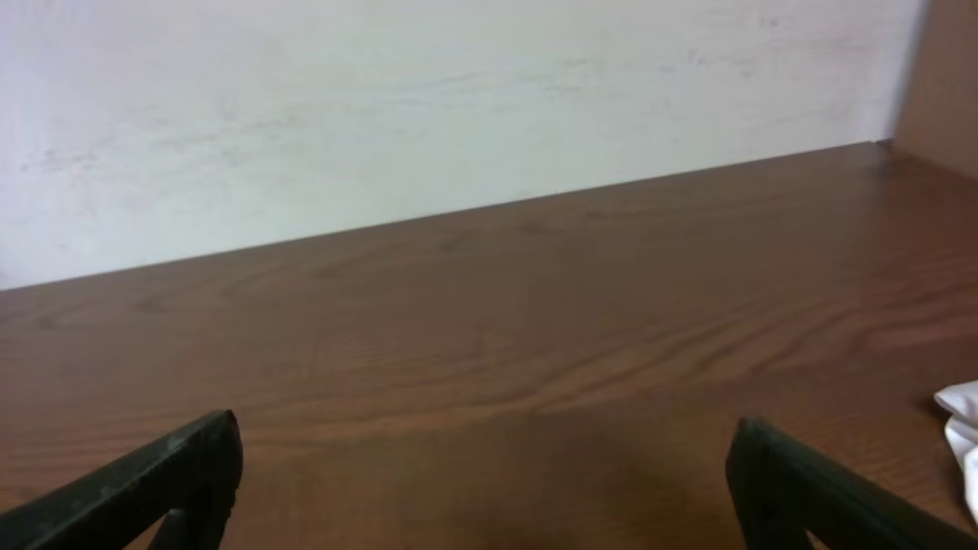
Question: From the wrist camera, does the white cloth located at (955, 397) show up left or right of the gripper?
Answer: right

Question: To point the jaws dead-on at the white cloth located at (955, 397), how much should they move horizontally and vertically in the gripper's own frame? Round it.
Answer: 25 centimeters to the right, then 10 centimeters down

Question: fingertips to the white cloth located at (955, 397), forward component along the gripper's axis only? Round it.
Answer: 14 centimeters

